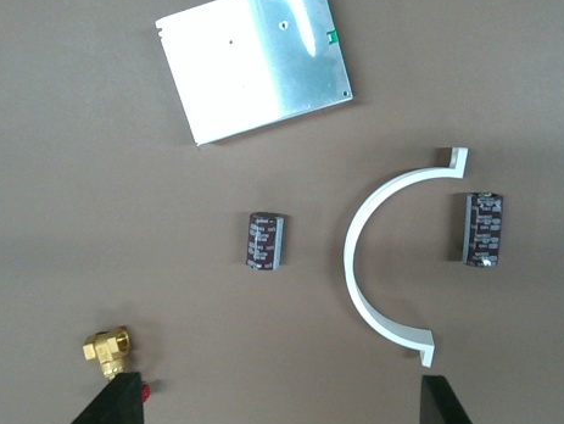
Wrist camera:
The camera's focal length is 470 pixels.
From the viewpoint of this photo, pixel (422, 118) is 40.1 cm away.
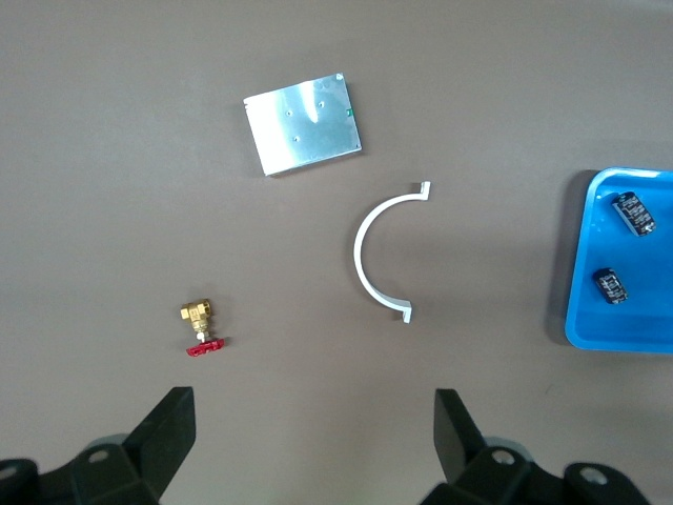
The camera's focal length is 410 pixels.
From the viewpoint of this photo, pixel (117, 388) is 60.2 cm away.
